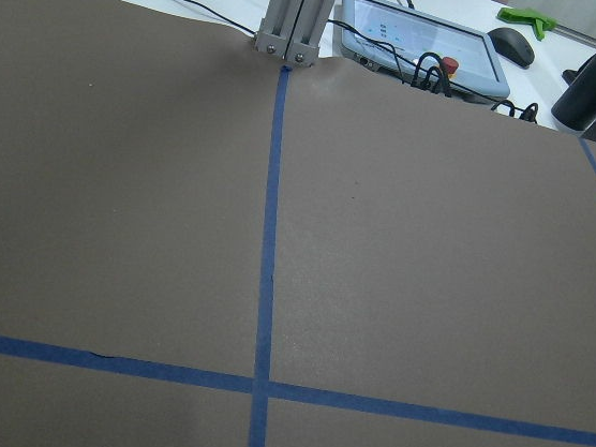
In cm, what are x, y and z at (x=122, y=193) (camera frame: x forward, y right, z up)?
(36.9, -13.1, 2.2)

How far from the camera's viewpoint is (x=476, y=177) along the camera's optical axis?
0.522 m

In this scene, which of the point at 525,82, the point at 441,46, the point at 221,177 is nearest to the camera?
the point at 221,177

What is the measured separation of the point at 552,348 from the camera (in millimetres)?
403

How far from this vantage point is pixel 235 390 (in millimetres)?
301

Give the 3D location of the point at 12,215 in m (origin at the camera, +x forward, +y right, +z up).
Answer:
(0.329, -0.192, 0.005)

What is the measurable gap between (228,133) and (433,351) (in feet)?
0.826

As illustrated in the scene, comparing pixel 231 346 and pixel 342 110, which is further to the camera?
pixel 342 110

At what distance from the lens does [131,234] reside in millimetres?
349

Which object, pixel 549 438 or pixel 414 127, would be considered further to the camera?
pixel 414 127

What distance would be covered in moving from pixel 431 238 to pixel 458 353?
4.31 inches

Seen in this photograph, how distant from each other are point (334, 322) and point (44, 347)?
0.612 ft

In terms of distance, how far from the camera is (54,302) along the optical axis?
30.0 cm

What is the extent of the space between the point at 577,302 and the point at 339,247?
225 millimetres

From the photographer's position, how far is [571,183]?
572mm

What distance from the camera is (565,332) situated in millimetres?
419

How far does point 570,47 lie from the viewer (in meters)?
1.165

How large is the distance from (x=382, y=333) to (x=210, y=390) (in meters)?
0.132

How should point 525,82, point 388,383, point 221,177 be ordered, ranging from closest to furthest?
point 388,383
point 221,177
point 525,82

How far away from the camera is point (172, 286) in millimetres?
332

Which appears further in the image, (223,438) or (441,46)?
(441,46)

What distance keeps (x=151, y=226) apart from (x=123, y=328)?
0.272ft

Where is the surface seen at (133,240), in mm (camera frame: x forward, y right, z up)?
(346, -115, -12)
